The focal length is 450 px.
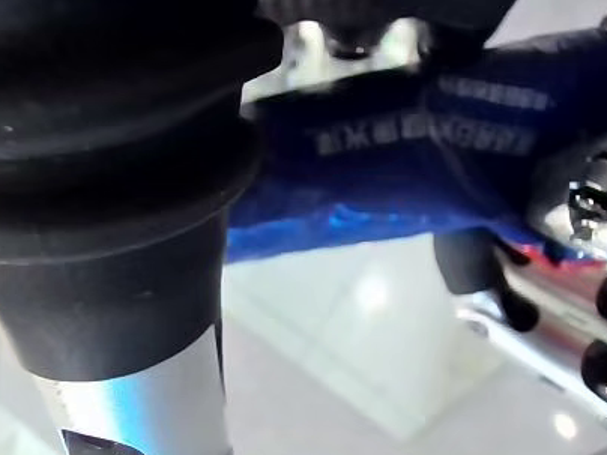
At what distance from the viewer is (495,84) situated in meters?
0.109

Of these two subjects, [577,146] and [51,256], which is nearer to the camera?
[51,256]

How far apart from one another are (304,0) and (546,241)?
8.3cm

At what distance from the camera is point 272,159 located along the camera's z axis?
11.1 cm

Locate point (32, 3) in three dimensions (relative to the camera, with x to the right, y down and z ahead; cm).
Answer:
(-2.6, -2.2, 4.4)

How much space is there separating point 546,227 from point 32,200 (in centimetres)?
10.2

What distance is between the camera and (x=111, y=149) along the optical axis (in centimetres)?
5.5

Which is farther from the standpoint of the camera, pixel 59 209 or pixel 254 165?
pixel 254 165

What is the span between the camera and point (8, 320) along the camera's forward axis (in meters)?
0.072

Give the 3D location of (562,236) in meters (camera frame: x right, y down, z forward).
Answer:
(0.058, 0.002, 0.101)

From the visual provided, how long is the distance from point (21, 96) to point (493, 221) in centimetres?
10.3

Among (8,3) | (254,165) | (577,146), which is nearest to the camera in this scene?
(8,3)

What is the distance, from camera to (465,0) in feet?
0.236

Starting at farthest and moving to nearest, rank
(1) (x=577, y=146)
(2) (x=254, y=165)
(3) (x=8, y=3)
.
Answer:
1. (1) (x=577, y=146)
2. (2) (x=254, y=165)
3. (3) (x=8, y=3)

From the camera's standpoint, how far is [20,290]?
67 mm

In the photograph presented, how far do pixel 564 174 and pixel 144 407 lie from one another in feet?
0.320

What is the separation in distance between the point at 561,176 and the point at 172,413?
0.312ft

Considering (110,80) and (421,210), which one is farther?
(421,210)

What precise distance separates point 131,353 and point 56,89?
1.87 inches

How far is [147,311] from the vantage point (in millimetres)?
74

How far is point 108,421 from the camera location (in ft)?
0.274

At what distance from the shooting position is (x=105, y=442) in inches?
3.39

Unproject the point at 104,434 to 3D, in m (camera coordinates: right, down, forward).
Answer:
(-0.037, 0.038, 0.085)
